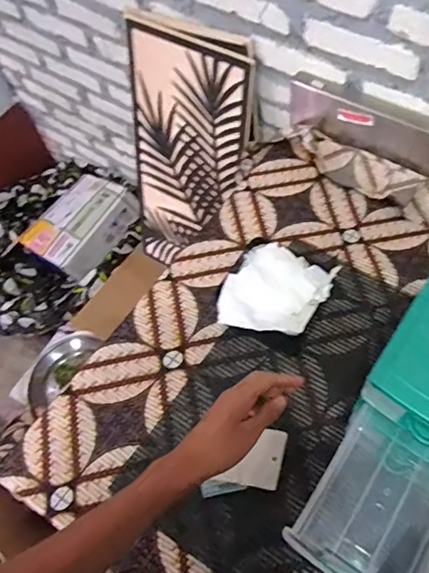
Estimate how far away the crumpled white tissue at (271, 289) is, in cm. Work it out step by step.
Opposite edges: (227, 275), (317, 308)
True size: about 12.5 cm
Apparent size = sqrt((317 - 227)^2 + (308 - 275)^2) = 96 px
Focal length: about 490 px
Distance = focal length * true size / apparent size = 490 * 12.5 / 96 = 63.8 cm
